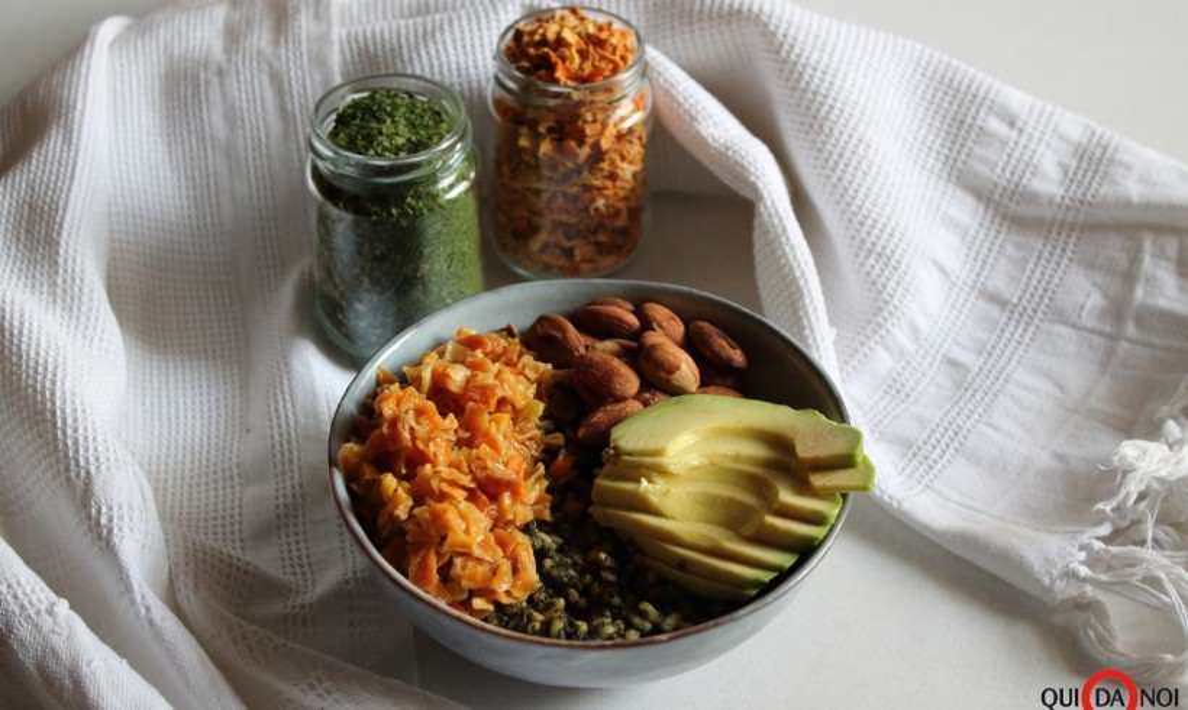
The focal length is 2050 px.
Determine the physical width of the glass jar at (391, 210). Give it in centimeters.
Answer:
5.4 cm
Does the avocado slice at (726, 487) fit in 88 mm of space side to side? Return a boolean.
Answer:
True
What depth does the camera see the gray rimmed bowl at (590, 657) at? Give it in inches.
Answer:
22.1 in
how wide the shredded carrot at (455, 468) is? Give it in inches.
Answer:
2.3 in
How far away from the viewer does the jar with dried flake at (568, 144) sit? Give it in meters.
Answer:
0.700 m
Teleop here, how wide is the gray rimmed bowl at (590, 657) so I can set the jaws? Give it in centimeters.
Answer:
13.1 cm
